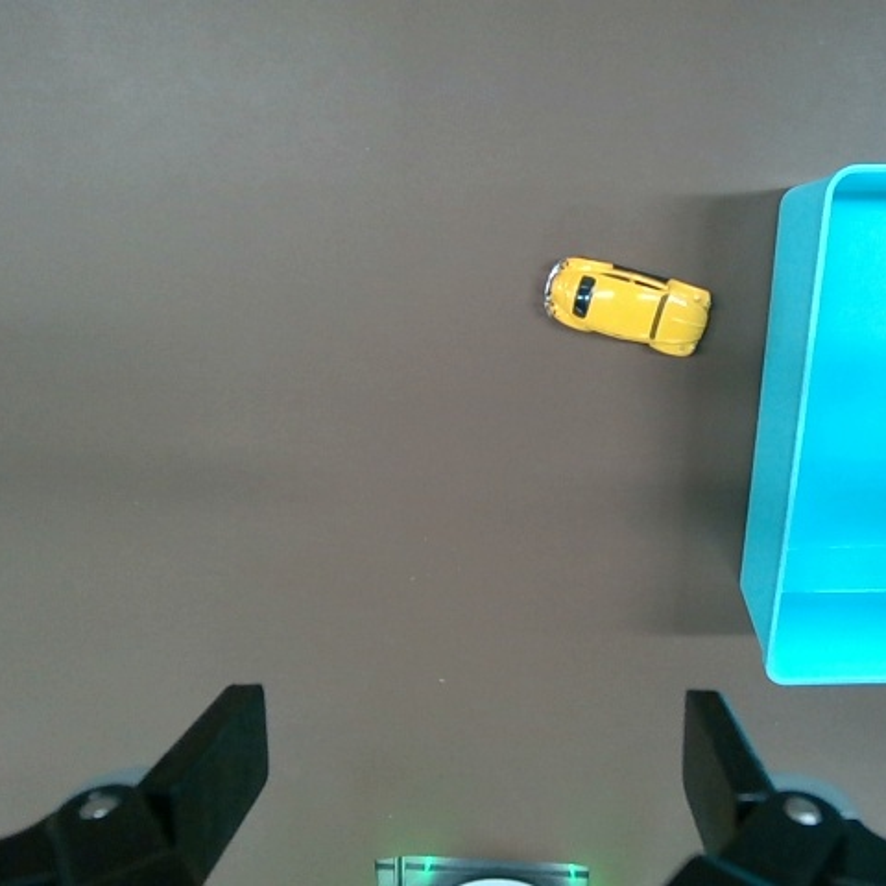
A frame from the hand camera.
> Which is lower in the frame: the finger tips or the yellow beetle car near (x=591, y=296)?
the finger tips
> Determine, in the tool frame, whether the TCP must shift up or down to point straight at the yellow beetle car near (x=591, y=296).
up
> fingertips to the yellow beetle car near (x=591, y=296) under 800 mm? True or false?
true
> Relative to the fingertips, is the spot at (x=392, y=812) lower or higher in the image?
lower
